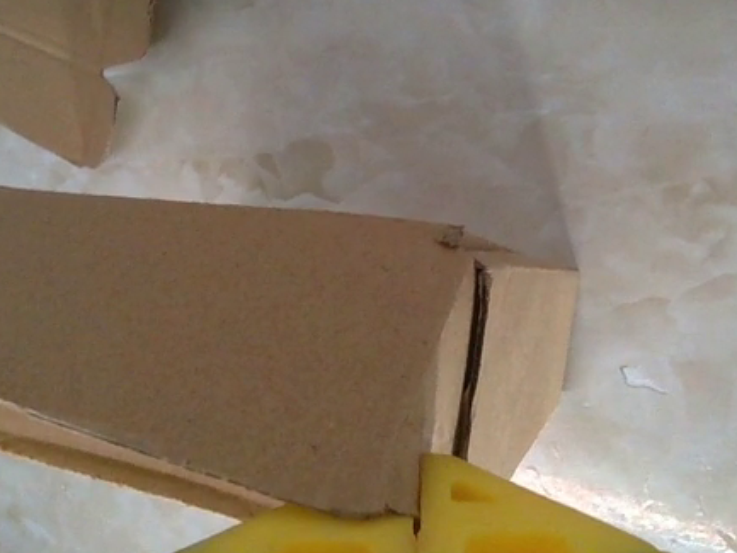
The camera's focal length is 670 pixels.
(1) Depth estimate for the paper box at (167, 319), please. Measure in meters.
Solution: Approx. 0.098 m
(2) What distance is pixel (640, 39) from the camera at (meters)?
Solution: Approx. 0.220 m
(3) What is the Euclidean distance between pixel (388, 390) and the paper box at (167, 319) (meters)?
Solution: Approx. 0.036 m
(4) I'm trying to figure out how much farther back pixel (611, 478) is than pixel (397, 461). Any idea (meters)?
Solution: Approx. 0.171 m
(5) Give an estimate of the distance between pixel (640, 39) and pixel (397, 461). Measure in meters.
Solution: Approx. 0.198 m
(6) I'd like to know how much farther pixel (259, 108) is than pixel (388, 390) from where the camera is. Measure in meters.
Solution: Approx. 0.214 m
